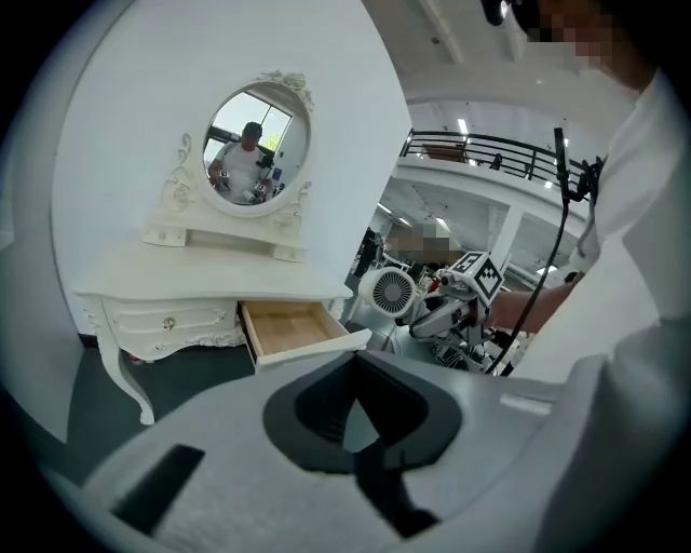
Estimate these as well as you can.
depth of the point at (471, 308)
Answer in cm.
About 23.5 centimeters from the camera.

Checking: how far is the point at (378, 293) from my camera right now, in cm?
Around 23.6 centimeters.

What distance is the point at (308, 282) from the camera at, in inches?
Around 27.8 inches.

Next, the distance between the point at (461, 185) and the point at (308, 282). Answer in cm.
Around 311.6 centimeters, point to point.

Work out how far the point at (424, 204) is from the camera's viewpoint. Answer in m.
About 4.270 meters from the camera.

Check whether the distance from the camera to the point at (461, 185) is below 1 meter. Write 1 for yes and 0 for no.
0

